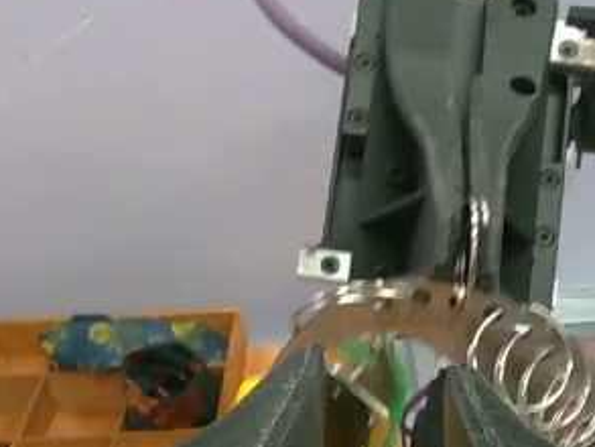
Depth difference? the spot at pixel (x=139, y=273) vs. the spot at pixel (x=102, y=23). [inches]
4.9
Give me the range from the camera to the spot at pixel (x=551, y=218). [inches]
9.2
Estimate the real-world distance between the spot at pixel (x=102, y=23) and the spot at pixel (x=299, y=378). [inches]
26.2
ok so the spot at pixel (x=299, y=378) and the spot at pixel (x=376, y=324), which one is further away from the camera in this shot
spot at pixel (x=376, y=324)
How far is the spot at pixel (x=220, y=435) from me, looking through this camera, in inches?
4.0
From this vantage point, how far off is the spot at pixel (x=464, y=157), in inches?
7.5
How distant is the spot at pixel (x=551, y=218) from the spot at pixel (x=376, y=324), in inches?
3.6
